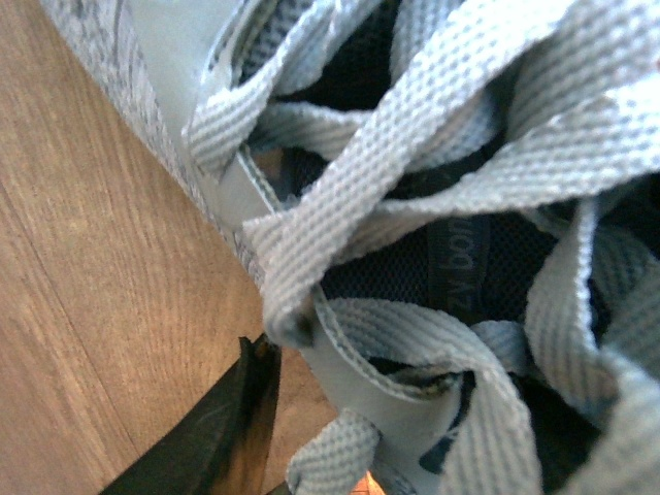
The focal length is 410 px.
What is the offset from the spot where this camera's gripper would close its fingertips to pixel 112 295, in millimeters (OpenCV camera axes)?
(-91, -6, 52)

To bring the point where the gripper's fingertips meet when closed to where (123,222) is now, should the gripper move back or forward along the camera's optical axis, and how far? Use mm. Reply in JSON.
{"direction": "forward", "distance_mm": 39}

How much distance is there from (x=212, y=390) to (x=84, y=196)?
0.100m

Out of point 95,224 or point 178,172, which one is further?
point 95,224

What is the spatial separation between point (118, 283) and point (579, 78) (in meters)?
0.152

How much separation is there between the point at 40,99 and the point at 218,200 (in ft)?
0.309

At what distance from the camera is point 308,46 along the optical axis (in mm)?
61

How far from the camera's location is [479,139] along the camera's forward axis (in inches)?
2.37

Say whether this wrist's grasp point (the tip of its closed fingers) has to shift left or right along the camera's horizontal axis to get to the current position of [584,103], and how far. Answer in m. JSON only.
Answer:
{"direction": "right", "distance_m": 0.024}

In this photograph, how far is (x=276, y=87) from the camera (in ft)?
0.207

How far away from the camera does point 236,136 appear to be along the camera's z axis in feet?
0.208

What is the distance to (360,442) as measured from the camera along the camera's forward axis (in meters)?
0.068

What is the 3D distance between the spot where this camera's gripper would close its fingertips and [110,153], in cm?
10.0

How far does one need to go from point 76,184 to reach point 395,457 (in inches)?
5.08

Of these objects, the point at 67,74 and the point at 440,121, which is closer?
the point at 440,121

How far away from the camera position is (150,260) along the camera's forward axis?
0.481 feet

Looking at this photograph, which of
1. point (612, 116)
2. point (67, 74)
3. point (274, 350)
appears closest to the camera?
point (612, 116)

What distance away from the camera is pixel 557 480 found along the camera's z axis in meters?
0.058

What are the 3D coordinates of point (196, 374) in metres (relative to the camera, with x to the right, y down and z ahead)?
(-0.055, 0.050, 0.170)

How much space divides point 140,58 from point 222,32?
20 mm

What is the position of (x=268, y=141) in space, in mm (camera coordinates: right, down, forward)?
(-11, -20, 72)

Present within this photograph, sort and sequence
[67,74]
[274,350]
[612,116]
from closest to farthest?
[612,116] → [274,350] → [67,74]

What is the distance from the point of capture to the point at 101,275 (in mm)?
150

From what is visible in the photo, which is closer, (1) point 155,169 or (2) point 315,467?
(2) point 315,467

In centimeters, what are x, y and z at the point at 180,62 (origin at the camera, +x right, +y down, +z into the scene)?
(-2.5, -3.2, 6.8)

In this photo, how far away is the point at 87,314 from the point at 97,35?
111 millimetres

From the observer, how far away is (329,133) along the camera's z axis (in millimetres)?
65
